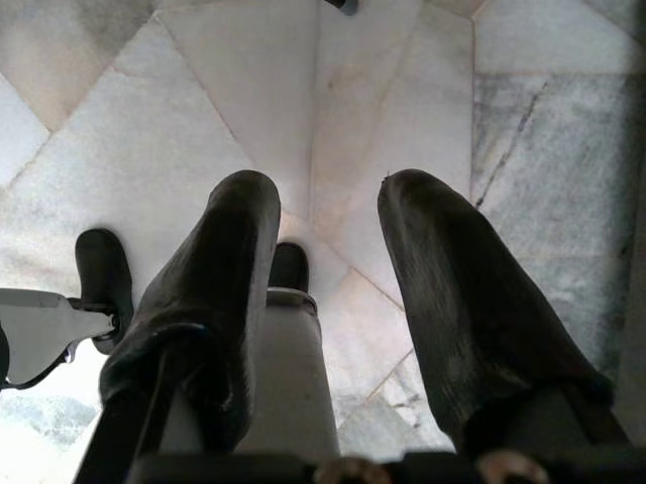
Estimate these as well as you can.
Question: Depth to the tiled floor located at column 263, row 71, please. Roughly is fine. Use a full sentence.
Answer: In this image, the depth of the tiled floor located at column 263, row 71 is roughly 61 cm.

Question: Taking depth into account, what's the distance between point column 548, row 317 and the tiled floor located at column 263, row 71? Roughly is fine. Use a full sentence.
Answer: The straight-line distance between point column 548, row 317 and the tiled floor located at column 263, row 71 is 61 cm.

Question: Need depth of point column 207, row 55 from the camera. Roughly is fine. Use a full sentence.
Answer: As far as I can tell, point column 207, row 55 is 61 cm from the camera.

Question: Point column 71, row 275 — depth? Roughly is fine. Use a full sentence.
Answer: From the lens, point column 71, row 275 is about 63 cm away.

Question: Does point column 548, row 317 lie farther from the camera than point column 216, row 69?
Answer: no

